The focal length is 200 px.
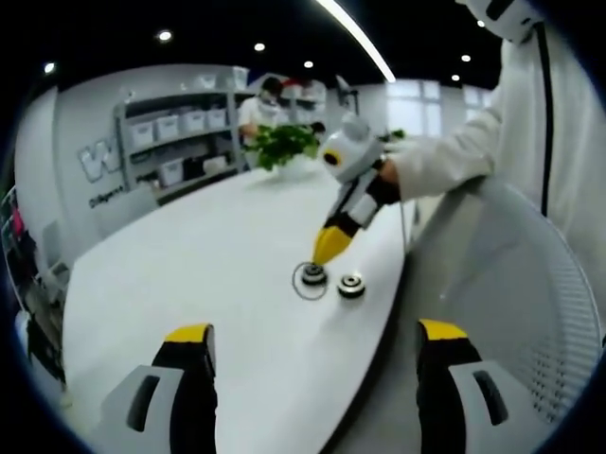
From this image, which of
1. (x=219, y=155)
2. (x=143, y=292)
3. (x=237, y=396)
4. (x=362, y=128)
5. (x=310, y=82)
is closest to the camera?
(x=237, y=396)

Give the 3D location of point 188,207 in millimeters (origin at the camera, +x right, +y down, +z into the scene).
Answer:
(-547, -111, 789)

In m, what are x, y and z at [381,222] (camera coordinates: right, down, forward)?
(0.177, -0.023, 0.481)

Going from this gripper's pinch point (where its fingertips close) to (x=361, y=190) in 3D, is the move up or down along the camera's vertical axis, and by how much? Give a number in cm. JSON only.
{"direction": "up", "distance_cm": 10.7}

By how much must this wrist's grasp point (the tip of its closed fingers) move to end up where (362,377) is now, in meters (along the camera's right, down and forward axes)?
(0.052, 0.097, 0.053)

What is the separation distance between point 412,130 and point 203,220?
5074 mm

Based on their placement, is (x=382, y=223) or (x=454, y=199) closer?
(x=454, y=199)

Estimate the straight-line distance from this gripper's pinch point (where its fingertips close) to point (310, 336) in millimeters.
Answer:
132

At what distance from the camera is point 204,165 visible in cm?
219.6

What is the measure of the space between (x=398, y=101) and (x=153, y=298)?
219.04 inches

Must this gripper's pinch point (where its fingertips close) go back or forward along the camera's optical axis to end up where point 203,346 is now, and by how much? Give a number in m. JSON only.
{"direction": "back", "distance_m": 0.041}

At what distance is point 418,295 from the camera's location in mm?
250

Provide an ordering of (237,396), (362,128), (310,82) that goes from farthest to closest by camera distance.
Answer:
(310,82) → (362,128) → (237,396)

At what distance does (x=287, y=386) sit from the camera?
0.549 ft

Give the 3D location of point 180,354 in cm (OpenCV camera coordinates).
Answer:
(-5.8, 5.5, 6.4)

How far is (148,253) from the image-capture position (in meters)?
0.446

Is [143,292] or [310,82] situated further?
[310,82]

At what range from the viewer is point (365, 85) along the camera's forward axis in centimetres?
411.8

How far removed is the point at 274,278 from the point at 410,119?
523.0 cm

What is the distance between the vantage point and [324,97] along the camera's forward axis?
13.476 feet

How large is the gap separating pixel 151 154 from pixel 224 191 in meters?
1.991

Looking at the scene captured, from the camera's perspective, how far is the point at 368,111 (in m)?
4.363

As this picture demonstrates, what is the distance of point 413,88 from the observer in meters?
3.556

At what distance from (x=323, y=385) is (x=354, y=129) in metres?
0.294

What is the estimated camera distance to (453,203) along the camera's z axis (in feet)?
0.897

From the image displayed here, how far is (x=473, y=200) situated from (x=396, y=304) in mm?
197

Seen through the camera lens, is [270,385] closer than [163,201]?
Yes
